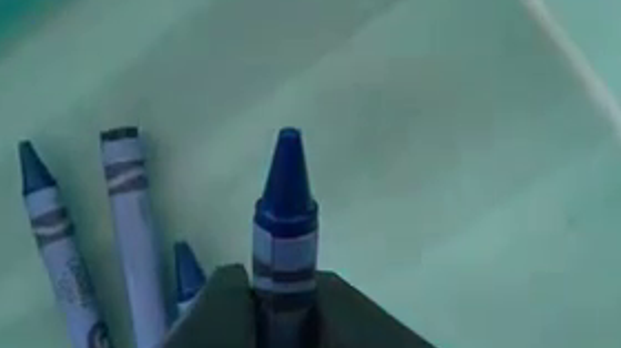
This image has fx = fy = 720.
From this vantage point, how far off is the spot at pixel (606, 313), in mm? about 141 mm
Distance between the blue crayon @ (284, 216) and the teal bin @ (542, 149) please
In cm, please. about 6.5 cm
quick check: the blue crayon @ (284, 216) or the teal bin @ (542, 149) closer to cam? the blue crayon
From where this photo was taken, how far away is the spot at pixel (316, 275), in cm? about 10.3 cm
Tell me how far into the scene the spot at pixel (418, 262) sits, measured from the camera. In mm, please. about 146 mm
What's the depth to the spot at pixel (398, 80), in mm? about 146 mm
